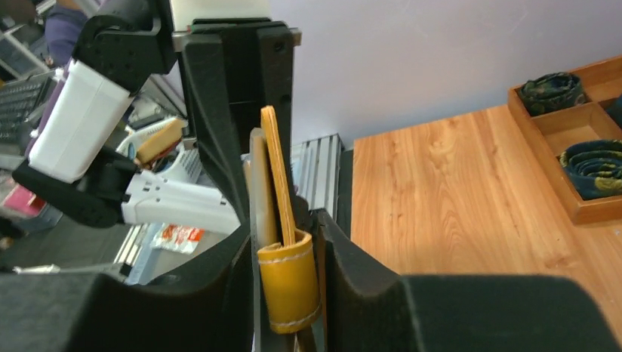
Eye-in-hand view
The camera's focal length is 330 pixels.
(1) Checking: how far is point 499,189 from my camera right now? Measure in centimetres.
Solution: 51.5 centimetres
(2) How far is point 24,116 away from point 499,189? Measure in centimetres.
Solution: 79.3 centimetres
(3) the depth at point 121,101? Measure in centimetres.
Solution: 30.8 centimetres
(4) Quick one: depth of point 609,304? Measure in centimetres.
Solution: 37.5 centimetres
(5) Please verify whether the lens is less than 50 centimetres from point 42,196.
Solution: yes
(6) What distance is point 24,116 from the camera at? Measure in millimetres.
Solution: 537 millimetres
